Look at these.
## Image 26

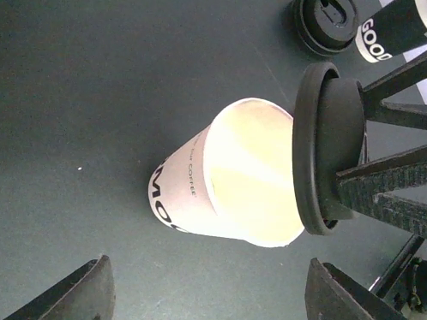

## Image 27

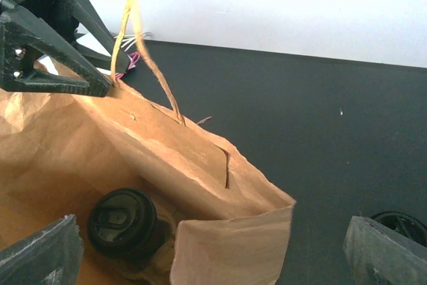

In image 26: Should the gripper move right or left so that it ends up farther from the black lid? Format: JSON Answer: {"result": "left"}
